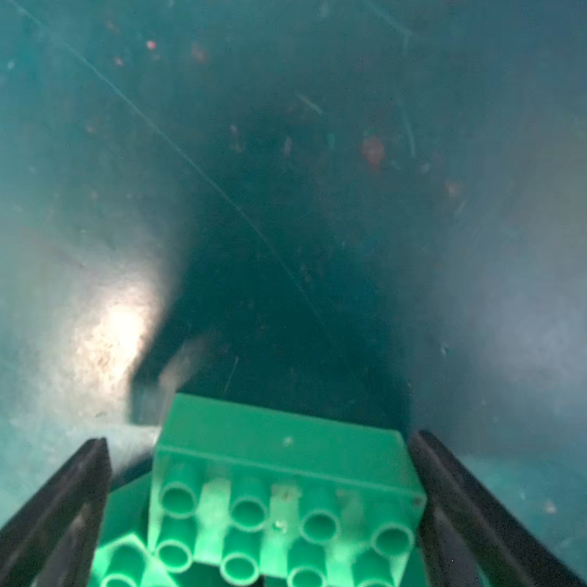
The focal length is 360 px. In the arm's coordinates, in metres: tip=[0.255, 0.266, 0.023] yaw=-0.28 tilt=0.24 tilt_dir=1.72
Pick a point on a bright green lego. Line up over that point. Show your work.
Bright green lego: at (291, 497)
Going straight down, the gripper lands at: (238, 461)
Error right in the picture ≈ 0.014 m
Error up in the picture ≈ 0.003 m
Picture right, in the arm's axes = (cos(yaw), sin(yaw)) = (cos(-0.28), sin(-0.28)) = (0.961, -0.276)
Picture up, in the arm's axes = (-sin(yaw), cos(yaw)) = (0.276, 0.961)
Move = error right × picture right + error up × picture up = 0.014 × (0.961, -0.276) + 0.003 × (0.276, 0.961) = (0.014, -0.001) m
Target = tip + move = (0.255, 0.266) + (0.014, -0.001) = (0.269, 0.265) m
Distance to move = √(0.014² + (-0.001)²) = 0.014 m
Already lined up (within 0.02 m)? 0.014 < 0.02, so yes
